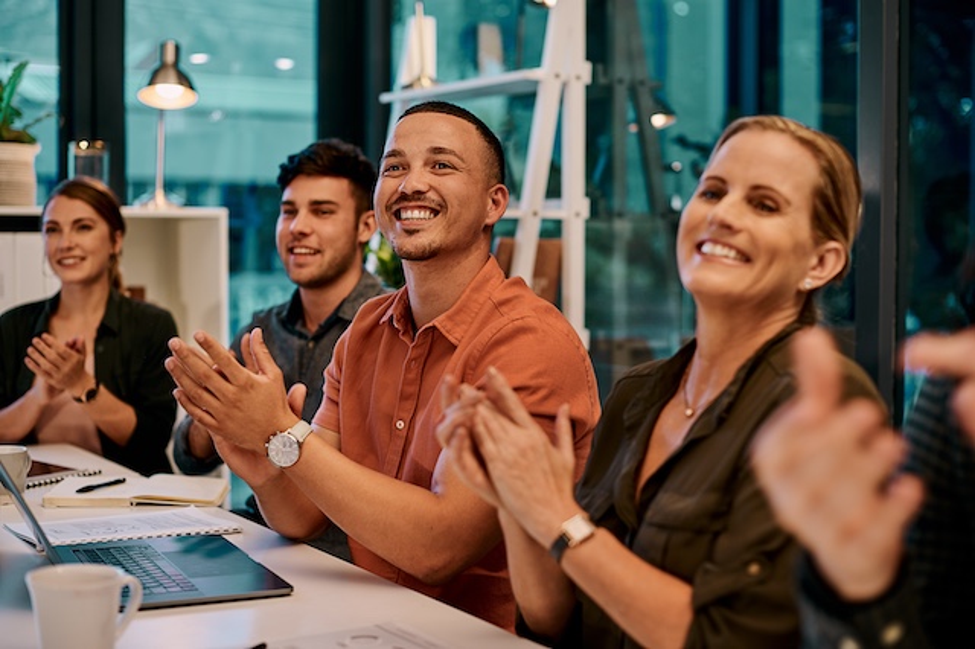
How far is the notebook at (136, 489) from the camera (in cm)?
216.5
